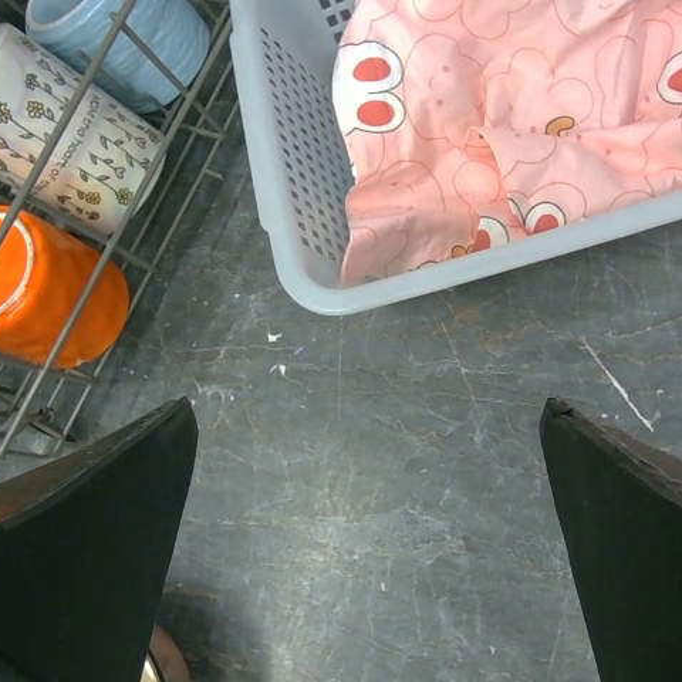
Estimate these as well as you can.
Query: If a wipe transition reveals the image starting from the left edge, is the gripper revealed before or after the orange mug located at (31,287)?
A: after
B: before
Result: A
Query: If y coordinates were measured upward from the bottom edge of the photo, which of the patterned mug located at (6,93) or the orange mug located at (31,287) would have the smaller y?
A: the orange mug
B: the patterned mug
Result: A
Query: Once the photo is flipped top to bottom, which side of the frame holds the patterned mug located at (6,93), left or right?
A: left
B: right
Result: A
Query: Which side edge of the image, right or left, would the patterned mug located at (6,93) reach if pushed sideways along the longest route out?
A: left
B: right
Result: B
